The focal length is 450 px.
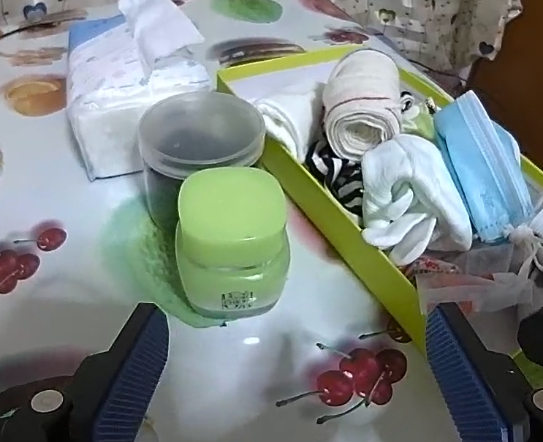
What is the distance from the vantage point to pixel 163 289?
0.234 metres

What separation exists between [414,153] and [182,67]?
149 millimetres

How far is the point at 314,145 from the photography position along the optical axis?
0.278 meters

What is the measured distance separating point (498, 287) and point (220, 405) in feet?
0.446

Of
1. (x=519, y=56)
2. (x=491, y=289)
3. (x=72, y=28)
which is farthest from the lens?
(x=519, y=56)

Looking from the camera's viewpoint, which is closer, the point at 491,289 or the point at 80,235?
the point at 491,289

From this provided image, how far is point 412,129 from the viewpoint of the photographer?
29.1 centimetres

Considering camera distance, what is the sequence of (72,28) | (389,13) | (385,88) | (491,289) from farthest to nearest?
(389,13)
(72,28)
(385,88)
(491,289)

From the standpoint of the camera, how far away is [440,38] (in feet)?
3.141

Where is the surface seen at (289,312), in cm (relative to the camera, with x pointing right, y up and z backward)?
(0.9, -4.8, -23.1)

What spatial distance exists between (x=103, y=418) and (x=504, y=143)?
9.58 inches

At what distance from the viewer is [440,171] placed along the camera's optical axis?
234mm

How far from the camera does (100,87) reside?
0.808 ft

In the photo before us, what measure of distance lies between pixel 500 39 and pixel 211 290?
0.981 meters

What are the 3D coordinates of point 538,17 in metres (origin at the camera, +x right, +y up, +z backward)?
(0.623, 0.467, -0.838)

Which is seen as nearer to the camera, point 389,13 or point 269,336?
point 269,336

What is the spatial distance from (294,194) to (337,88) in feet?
0.229

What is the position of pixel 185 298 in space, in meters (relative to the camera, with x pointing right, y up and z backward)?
(-0.045, -0.041, -0.232)

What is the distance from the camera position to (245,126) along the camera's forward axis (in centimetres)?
24.0

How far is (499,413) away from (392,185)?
0.159 meters

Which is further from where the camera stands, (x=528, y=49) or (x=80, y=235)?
(x=528, y=49)

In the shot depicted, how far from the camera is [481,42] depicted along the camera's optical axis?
0.916m

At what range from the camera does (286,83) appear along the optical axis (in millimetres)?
365
